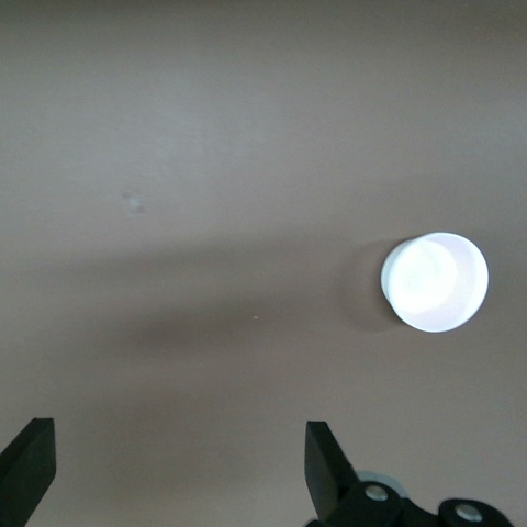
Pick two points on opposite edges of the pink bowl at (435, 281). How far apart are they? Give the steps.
True size ≈ 12.3 cm
Edge pixels: (387, 299), (487, 265)
Size in the image = √((487 − 387)² + (299 − 265)²) = 106 px
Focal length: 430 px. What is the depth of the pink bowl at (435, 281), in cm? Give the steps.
Depth = focal length × true size / size in the image = 430 × 12.3 / 106 = 49.9 cm
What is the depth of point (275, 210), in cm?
51.7
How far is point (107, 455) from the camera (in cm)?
55.9
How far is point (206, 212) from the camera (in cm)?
51.3
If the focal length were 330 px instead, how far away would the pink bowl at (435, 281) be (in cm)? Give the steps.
Depth = focal length × true size / size in the image = 330 × 12.3 / 106 = 38.3 cm
